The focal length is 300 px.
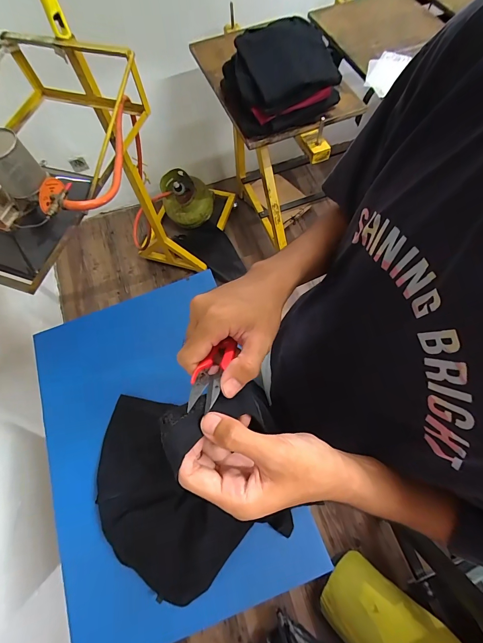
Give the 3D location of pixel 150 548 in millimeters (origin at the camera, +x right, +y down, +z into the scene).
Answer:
(-168, 421, 562)

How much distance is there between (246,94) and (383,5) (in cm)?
87.1

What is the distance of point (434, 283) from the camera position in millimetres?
231

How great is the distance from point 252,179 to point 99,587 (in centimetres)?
181.2

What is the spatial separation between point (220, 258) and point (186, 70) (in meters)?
0.845

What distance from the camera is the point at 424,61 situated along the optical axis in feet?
0.760

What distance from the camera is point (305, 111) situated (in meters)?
0.907

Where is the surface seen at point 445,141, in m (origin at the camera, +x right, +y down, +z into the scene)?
(0.145, -0.129, 0.216)

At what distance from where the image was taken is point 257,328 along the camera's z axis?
0.253 meters

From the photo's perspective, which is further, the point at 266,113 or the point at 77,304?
the point at 77,304

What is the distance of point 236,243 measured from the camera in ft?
5.801

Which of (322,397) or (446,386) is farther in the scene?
(322,397)

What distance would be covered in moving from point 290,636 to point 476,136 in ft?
4.525

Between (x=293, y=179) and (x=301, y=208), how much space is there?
0.930 feet

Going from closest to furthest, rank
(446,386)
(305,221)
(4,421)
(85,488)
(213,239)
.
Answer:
1. (446,386)
2. (85,488)
3. (4,421)
4. (213,239)
5. (305,221)

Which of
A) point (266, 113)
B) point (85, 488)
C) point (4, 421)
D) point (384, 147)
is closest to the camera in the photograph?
point (384, 147)

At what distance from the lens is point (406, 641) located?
0.914 meters

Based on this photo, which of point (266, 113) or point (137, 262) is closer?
point (266, 113)

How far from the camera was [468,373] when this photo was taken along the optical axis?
212 mm

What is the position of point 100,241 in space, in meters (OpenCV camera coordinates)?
(-0.854, -0.485, 1.831)

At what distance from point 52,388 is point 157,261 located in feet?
3.550

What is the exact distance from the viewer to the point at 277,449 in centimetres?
20.6

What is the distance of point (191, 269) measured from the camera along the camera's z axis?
1.672m
